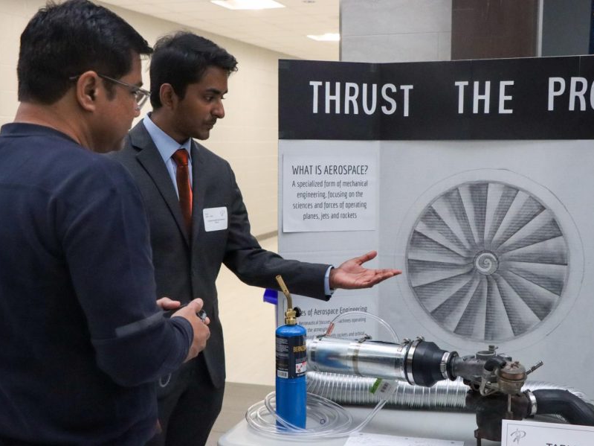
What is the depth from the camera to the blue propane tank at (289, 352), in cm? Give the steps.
Edges: (281, 276), (281, 427)
Actual span parallel to the image plane ≈ 31.1 cm
Apparent span = 427 − 276 = 151 px
Focal length ≈ 620 px
Distance from the camera = focal length × actual span ÷ apparent span = 620 × 31.1 ÷ 151 = 127.7 cm
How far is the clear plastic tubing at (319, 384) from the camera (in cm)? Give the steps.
Edges: (378, 317), (265, 436)
Actual span parallel to the image plane ≈ 36.0 cm
Apparent span = √((378 − 265)² + (436 − 317)²) = 164 px
Distance from the camera = focal length × actual span ÷ apparent span = 620 × 36.0 ÷ 164 = 136.1 cm
